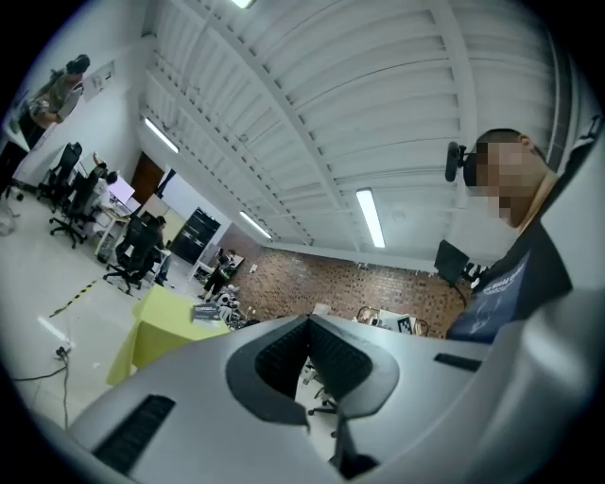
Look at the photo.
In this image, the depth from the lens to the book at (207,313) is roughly 2.7 ft.
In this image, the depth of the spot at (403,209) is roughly 6.3 ft.
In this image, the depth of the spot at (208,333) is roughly 2.2 ft.
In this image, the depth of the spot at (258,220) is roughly 15.0 ft.
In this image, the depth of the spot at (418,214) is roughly 6.0 ft.
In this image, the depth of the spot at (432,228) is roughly 6.2 ft.
